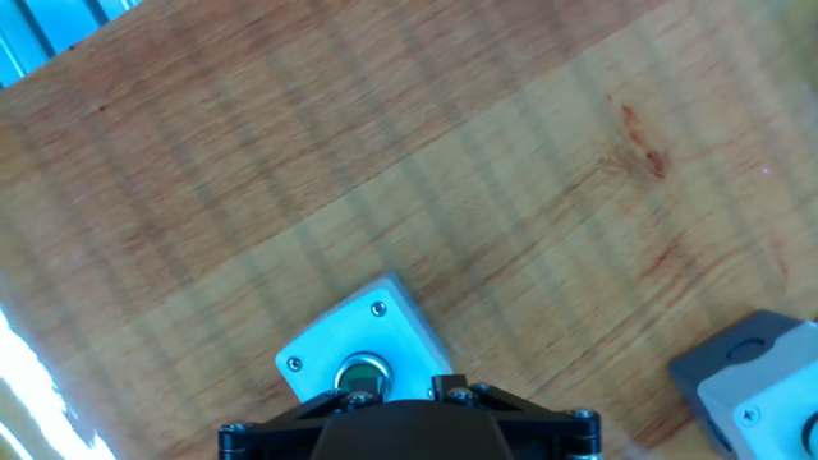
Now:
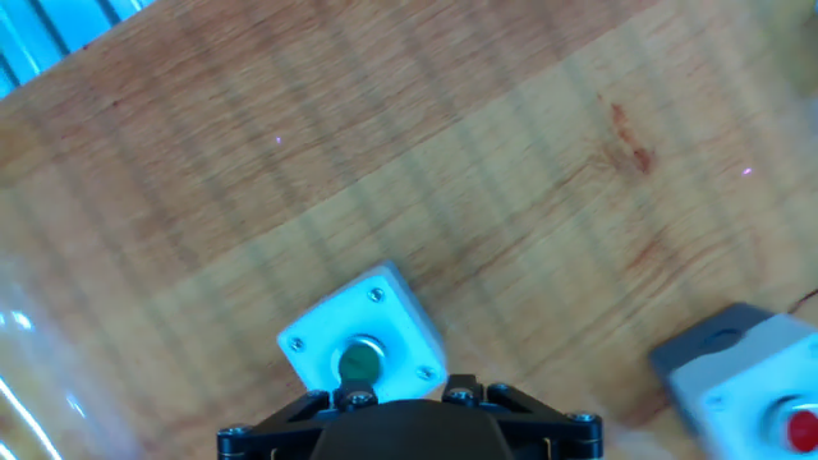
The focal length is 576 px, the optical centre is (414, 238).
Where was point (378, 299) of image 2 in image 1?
[380, 313]
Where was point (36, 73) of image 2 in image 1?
[20, 76]
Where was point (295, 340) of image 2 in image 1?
[293, 359]
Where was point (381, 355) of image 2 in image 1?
[384, 374]
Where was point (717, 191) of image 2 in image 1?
[735, 194]
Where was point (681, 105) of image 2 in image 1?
[696, 105]
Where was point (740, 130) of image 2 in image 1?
[757, 131]
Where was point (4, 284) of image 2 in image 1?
out of view
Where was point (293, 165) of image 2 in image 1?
[289, 172]
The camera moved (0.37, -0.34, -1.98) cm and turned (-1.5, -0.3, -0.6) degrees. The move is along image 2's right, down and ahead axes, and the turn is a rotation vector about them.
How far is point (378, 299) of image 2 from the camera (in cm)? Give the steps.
In image 1: (380, 313)
Lens distortion: small
Corrected for the turn = (380, 313) rotated by (1.5, 0.3, 0.6) degrees = (382, 297)
Disparity in x = 382 − 378 = 4 px, too small to triangulate
Depth by eye ≈ 31.8 cm
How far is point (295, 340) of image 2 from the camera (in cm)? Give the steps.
In image 1: (293, 359)
Lens distortion: small
Corrected for the turn = (293, 359) rotated by (1.5, 0.3, 0.6) degrees = (296, 342)
Disparity in y = 342 − 340 = 2 px, too small to triangulate
Depth by eye ≈ 32.1 cm
